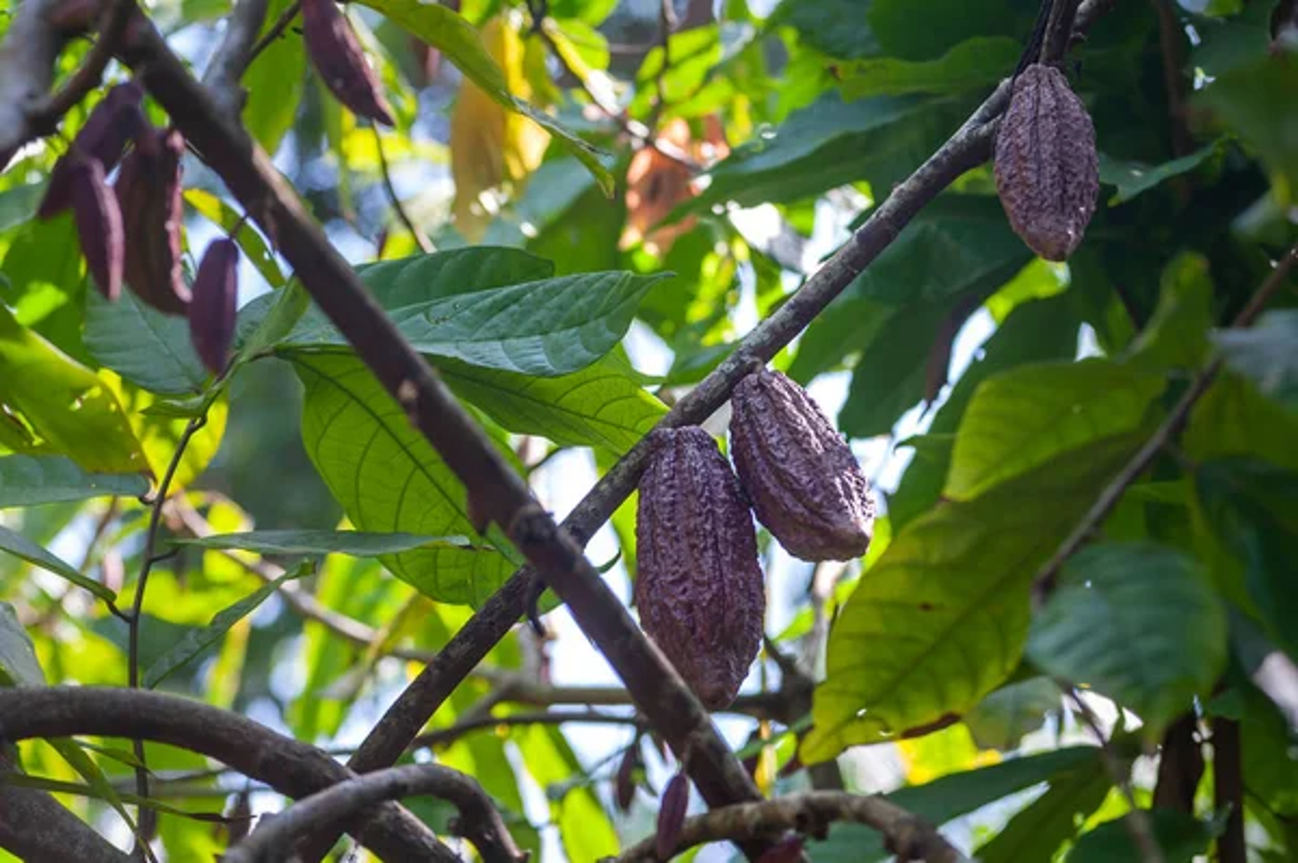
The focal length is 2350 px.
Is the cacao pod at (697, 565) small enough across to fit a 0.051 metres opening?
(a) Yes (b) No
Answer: (b)
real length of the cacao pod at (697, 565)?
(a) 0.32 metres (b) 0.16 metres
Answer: (b)
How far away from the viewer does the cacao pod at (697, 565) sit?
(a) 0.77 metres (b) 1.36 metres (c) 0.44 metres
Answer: (b)
